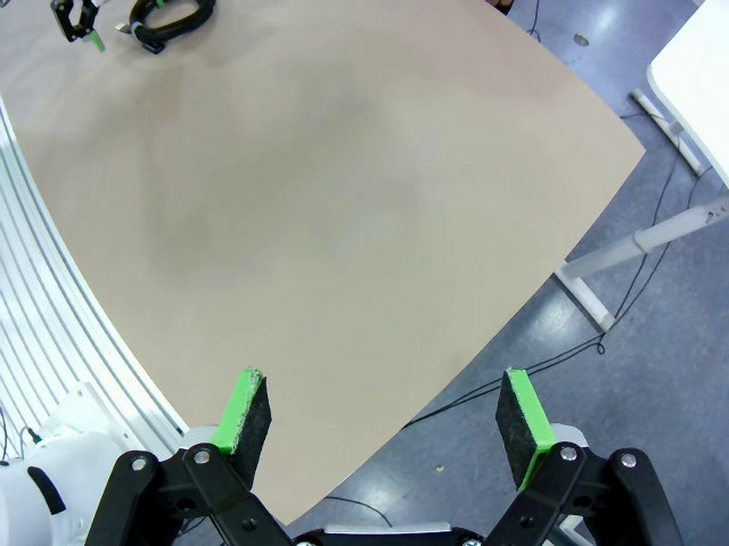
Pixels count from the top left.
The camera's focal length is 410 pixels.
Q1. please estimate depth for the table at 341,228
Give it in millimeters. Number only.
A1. 391

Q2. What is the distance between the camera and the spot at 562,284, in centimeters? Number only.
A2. 129.7

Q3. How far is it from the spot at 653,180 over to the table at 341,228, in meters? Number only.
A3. 1.599

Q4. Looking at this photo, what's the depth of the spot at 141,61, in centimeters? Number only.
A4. 42.3

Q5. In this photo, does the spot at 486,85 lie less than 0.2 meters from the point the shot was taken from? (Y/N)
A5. N

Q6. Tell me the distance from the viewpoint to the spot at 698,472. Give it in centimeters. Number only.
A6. 118.3

